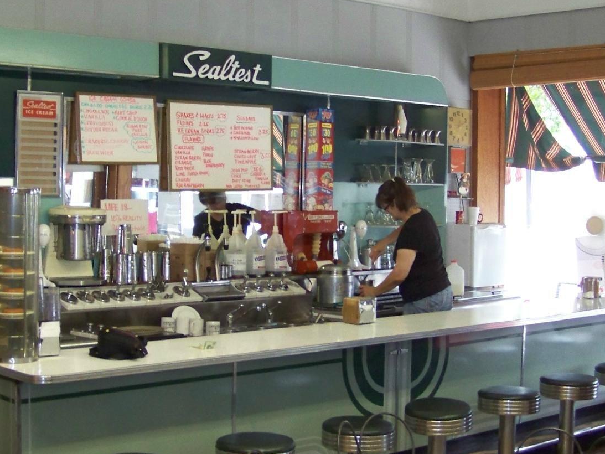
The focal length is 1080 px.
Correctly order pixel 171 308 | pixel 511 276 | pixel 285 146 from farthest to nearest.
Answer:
pixel 511 276 > pixel 285 146 > pixel 171 308

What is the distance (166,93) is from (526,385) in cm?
307

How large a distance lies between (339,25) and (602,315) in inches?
119

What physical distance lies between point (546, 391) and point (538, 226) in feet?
12.3

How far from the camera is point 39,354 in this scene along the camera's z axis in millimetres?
4765

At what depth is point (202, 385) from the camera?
17.0 feet

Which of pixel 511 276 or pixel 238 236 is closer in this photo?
pixel 238 236

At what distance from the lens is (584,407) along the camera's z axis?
7.48 metres

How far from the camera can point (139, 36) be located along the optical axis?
7239 millimetres

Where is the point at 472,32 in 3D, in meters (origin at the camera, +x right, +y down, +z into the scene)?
(1.50, -1.71, 9.51)

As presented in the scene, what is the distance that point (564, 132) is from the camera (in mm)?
9270

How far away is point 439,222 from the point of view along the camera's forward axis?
901cm

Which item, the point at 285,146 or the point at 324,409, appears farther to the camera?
the point at 285,146

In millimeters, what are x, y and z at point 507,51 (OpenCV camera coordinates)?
(1756, -1498, 9213)

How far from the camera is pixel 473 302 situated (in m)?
8.54

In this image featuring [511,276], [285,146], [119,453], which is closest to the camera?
[119,453]

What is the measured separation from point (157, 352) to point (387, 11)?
4.69 metres

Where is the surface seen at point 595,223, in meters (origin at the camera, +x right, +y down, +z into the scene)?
(2.16, -0.02, 7.90)

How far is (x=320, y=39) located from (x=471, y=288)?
2403 millimetres

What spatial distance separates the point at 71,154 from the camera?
6.80 meters

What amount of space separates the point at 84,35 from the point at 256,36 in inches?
60.9

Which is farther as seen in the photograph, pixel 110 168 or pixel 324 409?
pixel 110 168

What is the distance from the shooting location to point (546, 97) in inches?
368
